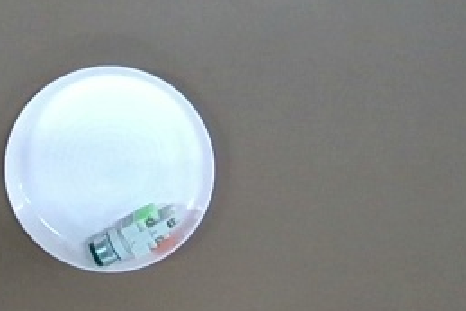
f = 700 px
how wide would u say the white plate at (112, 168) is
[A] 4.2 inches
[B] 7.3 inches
[B] 7.3 inches
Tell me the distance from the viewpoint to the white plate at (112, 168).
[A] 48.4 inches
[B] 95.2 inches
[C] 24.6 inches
[C] 24.6 inches
